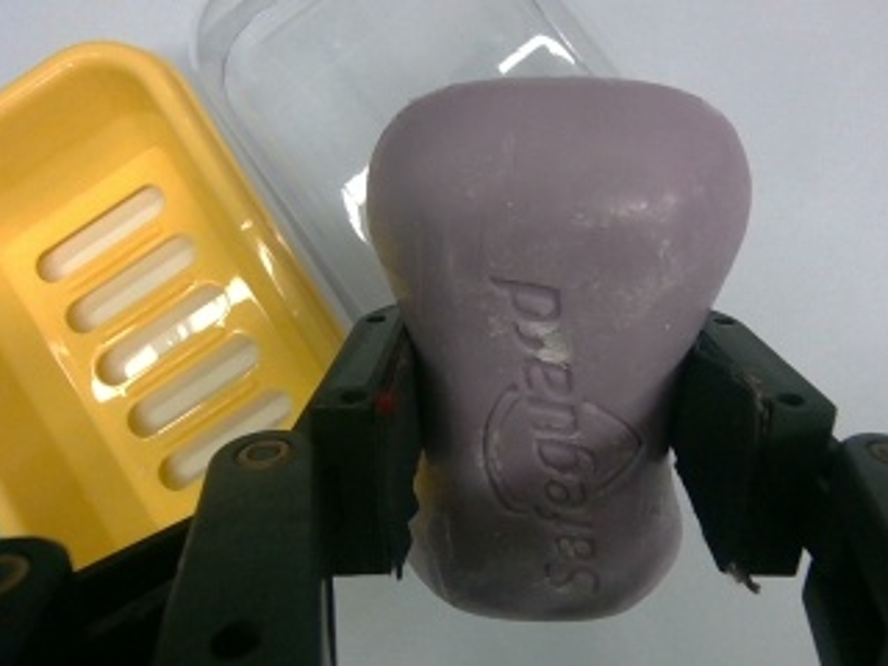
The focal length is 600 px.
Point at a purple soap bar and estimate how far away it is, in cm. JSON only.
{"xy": [559, 187], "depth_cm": 7.2}
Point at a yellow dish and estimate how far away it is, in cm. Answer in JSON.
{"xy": [123, 334], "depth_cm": 17.0}
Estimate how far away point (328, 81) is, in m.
0.180
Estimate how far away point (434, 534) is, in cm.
9.3
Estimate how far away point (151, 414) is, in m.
0.169
